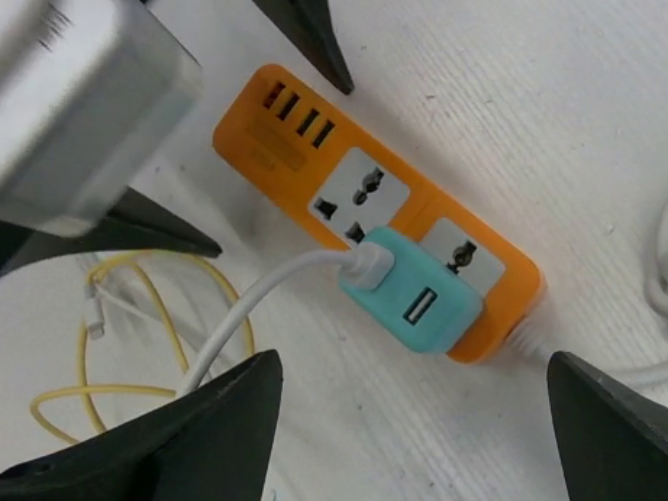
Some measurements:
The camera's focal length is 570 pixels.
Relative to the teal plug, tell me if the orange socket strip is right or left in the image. left
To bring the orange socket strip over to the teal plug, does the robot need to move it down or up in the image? down
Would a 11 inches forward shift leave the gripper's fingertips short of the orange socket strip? No
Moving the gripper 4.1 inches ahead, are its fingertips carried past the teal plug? Yes
